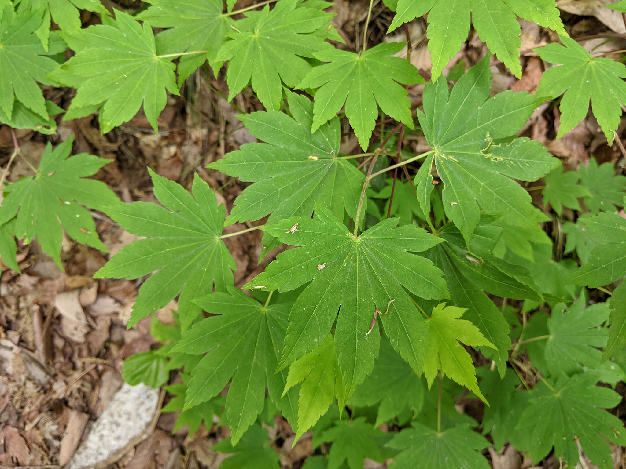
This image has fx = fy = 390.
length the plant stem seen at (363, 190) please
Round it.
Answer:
5 cm
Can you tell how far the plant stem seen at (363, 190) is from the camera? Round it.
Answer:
20 cm
